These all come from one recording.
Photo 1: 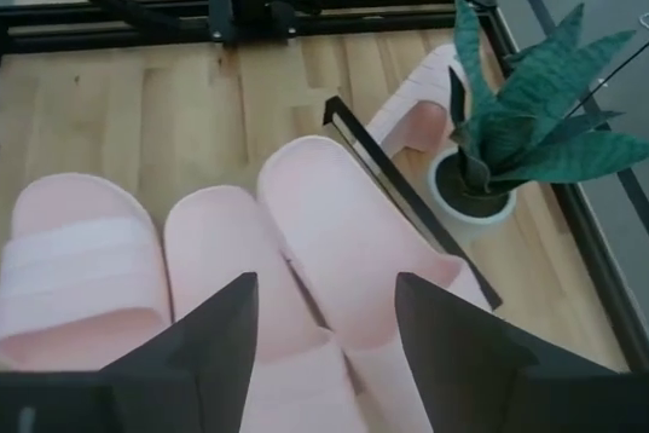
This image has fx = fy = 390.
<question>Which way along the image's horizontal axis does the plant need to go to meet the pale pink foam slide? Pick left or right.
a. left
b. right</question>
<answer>a. left</answer>
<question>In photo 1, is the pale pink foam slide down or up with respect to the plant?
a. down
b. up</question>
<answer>a. down</answer>
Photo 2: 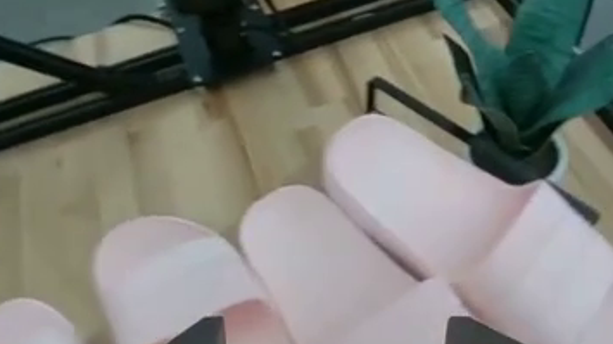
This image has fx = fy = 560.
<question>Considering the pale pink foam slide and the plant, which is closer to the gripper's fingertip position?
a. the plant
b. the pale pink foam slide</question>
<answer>b. the pale pink foam slide</answer>
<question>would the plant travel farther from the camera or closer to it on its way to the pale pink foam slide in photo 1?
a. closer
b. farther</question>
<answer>a. closer</answer>
